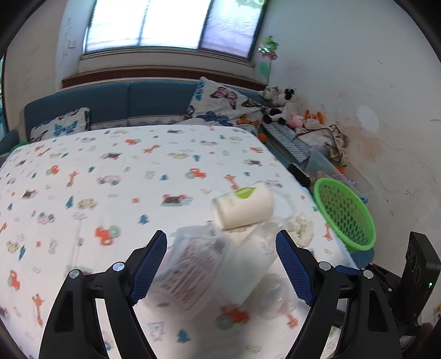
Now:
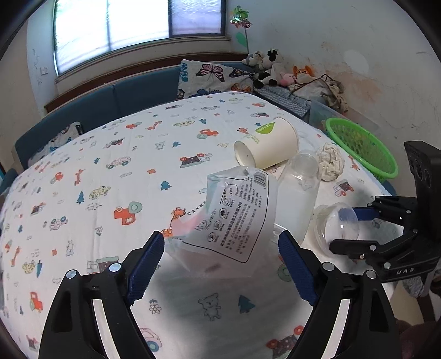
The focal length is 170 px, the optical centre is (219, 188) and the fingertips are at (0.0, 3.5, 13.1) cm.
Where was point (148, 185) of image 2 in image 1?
[129, 213]
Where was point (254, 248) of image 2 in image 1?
[197, 301]
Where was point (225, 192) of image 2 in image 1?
[186, 252]
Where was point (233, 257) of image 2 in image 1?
[179, 303]
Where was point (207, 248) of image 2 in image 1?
[160, 292]
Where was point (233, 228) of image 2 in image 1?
[183, 284]
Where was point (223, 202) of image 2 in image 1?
[179, 264]
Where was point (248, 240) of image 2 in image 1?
[194, 295]
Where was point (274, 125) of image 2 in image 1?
[254, 190]
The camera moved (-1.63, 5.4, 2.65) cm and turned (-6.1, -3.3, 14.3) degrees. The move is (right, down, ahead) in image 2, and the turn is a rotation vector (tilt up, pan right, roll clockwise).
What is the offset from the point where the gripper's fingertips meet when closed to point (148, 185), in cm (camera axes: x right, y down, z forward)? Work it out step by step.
Same point in image 1: (129, 213)
Lens distortion: too large to triangulate
Depth by eye ≈ 24.1 cm
Right of the camera ≈ -10.8 cm
Down from the camera ≈ -0.4 cm
From the fingertips = (right, down, depth) - fingertips = (-10.8, -0.4, 24.1) - (0.0, 3.5, 13.1) = (-10.8, -3.9, 11.0) cm
Is that point where the fingertips would close? no
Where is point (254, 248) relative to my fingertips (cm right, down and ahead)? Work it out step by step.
Same point in image 1: (197, 301)
Lens distortion: too large to triangulate
Depth by eye ≈ 13.4 cm
Right of the camera ≈ 2.9 cm
Down from the camera ≈ 5.1 cm
From the fingertips = (right, down, depth) - fingertips = (2.9, 5.1, 13.4) - (0.0, 3.5, 13.1) = (2.9, 1.6, 0.3) cm
Is that point where the fingertips would close? maybe
